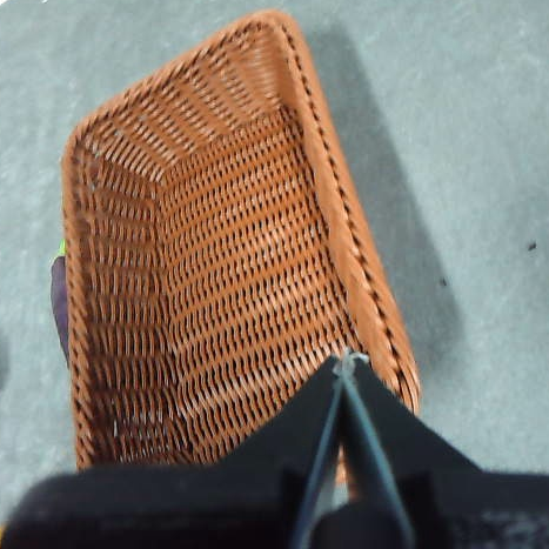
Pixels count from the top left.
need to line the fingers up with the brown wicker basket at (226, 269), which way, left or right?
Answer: left
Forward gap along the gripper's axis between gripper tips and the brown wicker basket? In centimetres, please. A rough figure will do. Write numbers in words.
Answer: twenty-one centimetres
